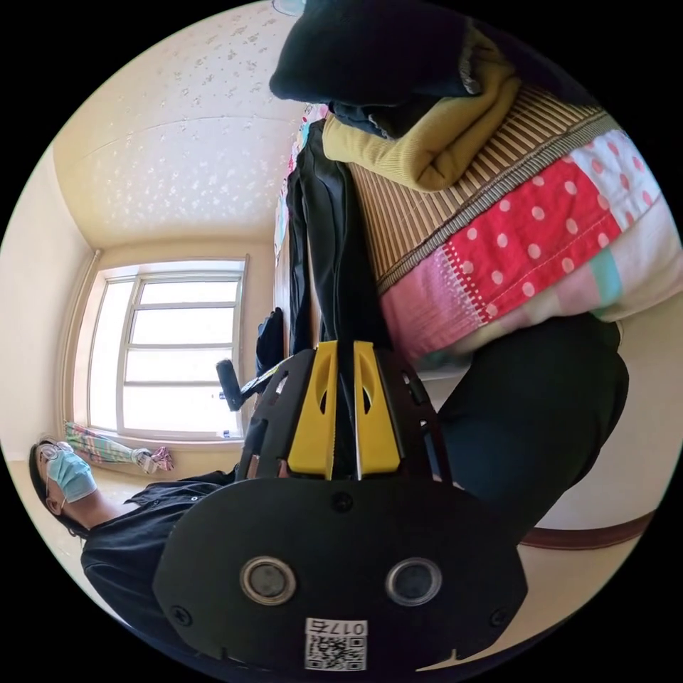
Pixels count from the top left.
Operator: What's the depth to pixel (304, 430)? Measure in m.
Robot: approx. 0.070 meters
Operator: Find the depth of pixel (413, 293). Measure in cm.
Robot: approx. 16.2 centimeters
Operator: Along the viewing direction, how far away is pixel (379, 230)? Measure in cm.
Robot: approx. 19.8 centimeters
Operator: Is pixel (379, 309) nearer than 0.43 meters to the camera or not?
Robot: yes
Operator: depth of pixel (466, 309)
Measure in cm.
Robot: approx. 12.6 centimeters
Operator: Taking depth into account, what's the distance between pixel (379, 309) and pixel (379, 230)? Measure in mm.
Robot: approx. 91 millimeters
